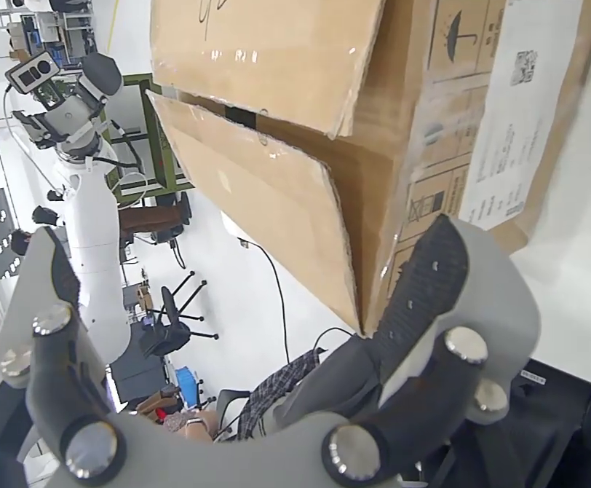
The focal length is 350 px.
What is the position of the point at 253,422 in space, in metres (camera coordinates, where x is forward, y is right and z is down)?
(1.089, -0.135, 0.547)

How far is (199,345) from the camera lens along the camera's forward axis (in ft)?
12.579

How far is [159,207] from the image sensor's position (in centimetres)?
300.2

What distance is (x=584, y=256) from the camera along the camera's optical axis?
25.7 cm

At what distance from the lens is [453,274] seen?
0.088 metres

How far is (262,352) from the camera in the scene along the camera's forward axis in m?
2.529

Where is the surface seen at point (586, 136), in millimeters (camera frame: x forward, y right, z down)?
(231, 184, -67)

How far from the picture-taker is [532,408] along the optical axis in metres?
0.667

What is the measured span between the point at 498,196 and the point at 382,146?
0.099 m

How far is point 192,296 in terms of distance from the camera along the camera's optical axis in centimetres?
334.3

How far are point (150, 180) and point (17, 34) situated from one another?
4235 millimetres

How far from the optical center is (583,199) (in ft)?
0.806

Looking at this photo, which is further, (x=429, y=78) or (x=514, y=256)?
(x=514, y=256)

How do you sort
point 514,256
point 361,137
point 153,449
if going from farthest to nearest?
point 514,256
point 361,137
point 153,449

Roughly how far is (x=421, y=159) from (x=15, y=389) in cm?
16.3

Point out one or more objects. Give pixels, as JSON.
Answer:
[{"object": "box", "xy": [295, 22]}]

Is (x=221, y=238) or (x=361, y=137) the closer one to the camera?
(x=361, y=137)

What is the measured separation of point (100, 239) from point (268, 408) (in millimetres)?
767
